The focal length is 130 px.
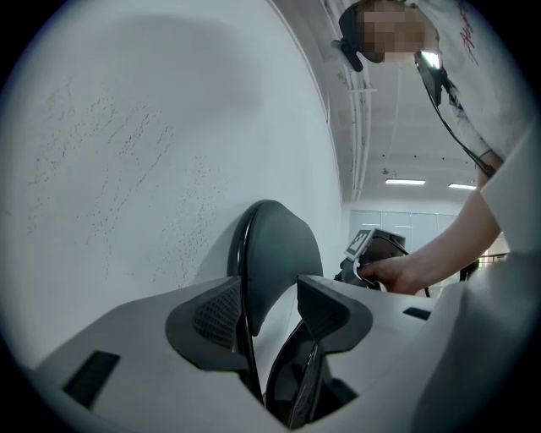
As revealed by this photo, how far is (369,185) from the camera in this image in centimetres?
322.4

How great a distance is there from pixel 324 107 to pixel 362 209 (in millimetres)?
3390

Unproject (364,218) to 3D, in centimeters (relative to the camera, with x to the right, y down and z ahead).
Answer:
(281.8, 8.3, 323.5)

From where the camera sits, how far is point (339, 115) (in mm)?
1797

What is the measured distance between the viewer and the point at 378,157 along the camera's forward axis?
2.569 metres

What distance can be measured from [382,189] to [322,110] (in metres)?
3.623

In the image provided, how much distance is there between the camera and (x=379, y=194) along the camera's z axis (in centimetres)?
307.3

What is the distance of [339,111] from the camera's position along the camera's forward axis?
171.9 centimetres

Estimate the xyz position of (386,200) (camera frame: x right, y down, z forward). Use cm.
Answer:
(345.7, -43.9, 294.5)

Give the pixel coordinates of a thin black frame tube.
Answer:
[245,279]

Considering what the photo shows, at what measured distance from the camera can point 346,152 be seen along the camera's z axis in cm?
253.3

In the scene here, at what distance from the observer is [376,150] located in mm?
2400

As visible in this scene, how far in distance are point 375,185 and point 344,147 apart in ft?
5.788

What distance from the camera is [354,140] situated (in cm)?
158.3
